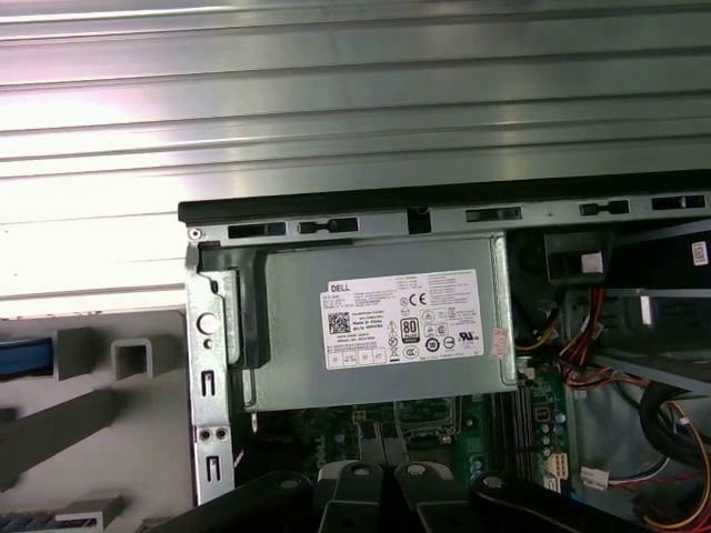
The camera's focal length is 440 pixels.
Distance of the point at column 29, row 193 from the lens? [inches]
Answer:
14.6 inches
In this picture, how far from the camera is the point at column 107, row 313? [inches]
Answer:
14.3 inches
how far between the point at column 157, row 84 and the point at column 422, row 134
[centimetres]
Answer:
23.5 centimetres
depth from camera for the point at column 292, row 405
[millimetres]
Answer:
212 millimetres
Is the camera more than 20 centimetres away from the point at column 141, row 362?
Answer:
Yes
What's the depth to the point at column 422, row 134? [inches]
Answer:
15.1 inches
